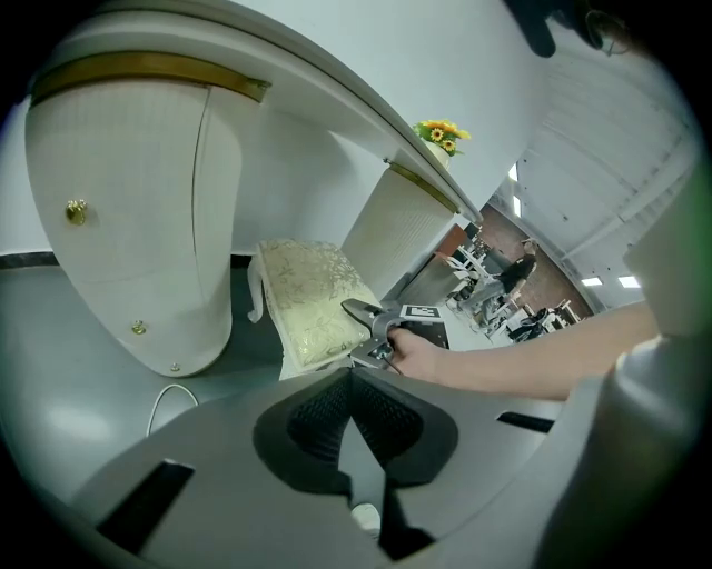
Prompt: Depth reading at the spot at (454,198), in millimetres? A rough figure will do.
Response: Approximately 343 mm.

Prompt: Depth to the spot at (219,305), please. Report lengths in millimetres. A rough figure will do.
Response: About 369 mm.

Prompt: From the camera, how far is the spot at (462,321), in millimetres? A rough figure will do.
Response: I'd estimate 2415 mm.

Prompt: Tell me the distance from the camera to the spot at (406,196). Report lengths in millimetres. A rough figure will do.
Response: 430 mm from the camera.

